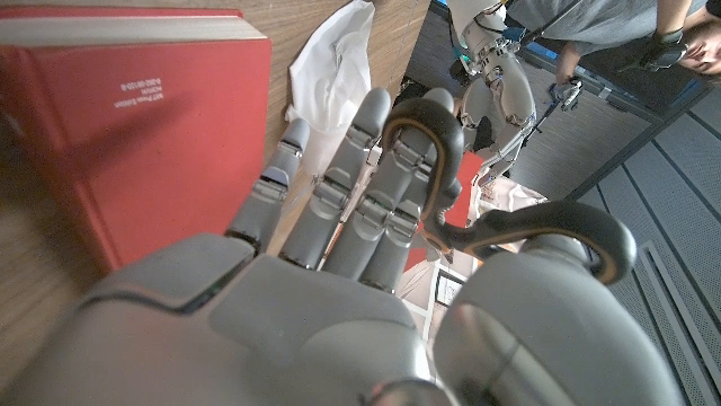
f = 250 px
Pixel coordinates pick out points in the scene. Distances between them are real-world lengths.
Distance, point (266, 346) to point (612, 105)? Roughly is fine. 2.70 metres.
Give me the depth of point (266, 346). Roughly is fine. 0.06 metres.
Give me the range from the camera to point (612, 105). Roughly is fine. 1.86 metres.
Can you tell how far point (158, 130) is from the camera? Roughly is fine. 0.16 metres.
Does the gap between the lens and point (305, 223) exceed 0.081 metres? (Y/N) Y.
